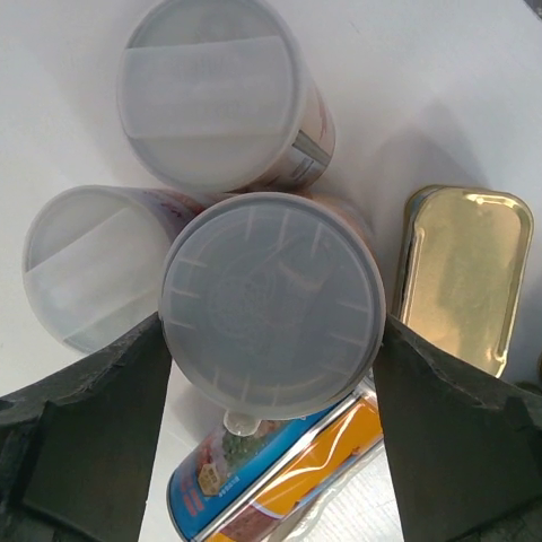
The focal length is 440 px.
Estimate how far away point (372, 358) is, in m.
0.122
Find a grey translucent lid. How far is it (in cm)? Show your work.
Position in the image: (272, 302)
Endpoints: (162, 287), (383, 325)
Span in the image = sqrt((383 - 162)^2 + (325 - 287)^2) = 224 px
Real span: about 6.3 cm
Distance = focal length * real span / span in the image = 440 * 6.3 / 224 = 12.4 cm
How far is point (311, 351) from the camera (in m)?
0.123
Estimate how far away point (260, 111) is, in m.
0.142
